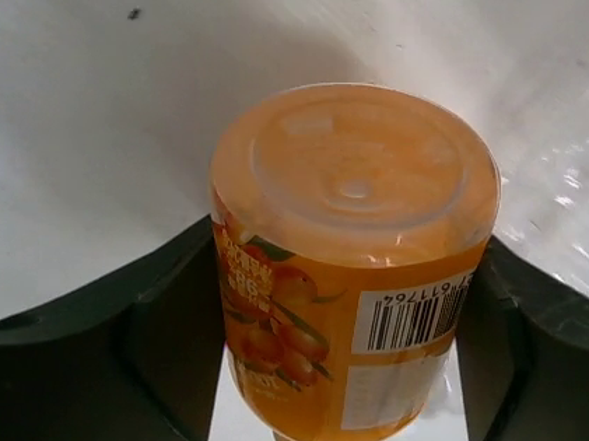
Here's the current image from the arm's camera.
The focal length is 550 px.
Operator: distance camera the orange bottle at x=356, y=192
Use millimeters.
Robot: 104 mm
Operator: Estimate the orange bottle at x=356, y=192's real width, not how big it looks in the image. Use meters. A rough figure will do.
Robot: 0.05 m
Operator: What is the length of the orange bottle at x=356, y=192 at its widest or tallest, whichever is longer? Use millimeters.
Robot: 82 mm
